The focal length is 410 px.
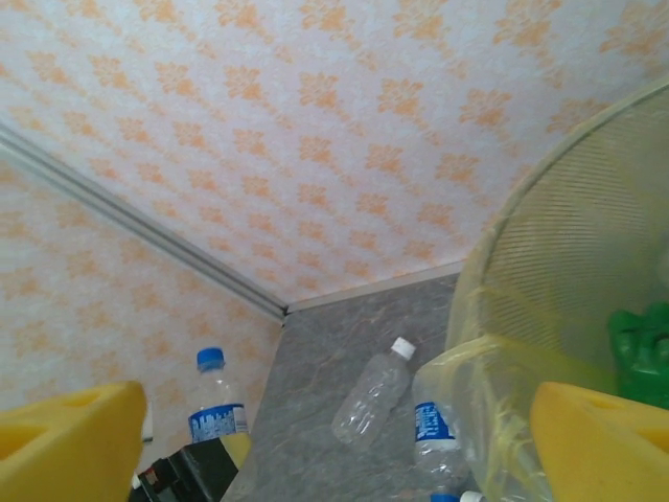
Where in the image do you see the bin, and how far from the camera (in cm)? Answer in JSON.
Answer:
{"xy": [523, 241], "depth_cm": 26.3}

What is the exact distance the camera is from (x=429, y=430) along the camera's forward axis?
468 mm

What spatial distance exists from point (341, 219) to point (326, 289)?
0.811ft

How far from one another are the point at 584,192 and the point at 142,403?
279mm

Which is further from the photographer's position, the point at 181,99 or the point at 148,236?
the point at 148,236

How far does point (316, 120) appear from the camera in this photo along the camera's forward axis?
517 mm

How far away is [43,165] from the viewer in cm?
70.2

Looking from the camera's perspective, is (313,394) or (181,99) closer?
(181,99)

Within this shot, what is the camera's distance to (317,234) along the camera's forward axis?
72.0cm

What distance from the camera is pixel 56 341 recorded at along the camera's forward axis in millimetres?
666

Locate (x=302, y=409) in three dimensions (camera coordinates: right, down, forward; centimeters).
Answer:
(-6.4, 28.6, 72.0)

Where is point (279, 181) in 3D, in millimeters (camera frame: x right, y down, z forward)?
(-91, -101, 628)

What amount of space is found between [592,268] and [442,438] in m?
0.27

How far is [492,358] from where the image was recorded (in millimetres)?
212

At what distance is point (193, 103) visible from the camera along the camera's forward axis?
0.54m

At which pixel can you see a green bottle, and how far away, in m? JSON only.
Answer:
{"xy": [643, 350], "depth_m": 0.290}

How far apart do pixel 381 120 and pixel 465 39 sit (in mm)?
134

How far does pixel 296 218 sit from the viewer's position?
0.69 meters

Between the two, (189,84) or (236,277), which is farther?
(236,277)
